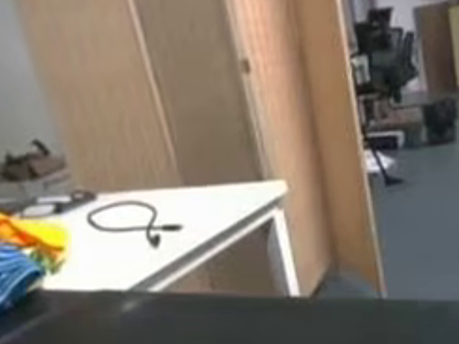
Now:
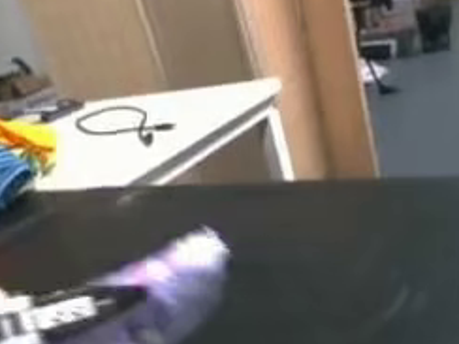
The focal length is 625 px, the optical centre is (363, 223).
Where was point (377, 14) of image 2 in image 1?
[385, 105]
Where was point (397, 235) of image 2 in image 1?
out of view
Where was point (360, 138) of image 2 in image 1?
[363, 232]
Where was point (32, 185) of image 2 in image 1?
[40, 283]
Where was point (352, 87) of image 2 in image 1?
[357, 181]
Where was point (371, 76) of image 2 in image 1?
[377, 166]
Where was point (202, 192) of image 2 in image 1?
[204, 302]
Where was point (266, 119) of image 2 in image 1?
[270, 220]
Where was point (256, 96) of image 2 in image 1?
[262, 199]
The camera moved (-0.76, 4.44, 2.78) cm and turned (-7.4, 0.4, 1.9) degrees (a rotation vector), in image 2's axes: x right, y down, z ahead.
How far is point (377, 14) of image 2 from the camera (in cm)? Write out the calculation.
Same point in image 1: (385, 105)
Lens distortion: small
Corrected for the turn = (385, 105) rotated by (7.4, -0.4, -1.9) degrees = (376, 18)
Parallax in y = 18 - 14 = 4 px, too small to triangulate
Depth: about 559.7 cm
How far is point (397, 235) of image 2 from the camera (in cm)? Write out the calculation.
Same point in image 1: out of view, so can't triangulate
Depth: about 58.1 cm
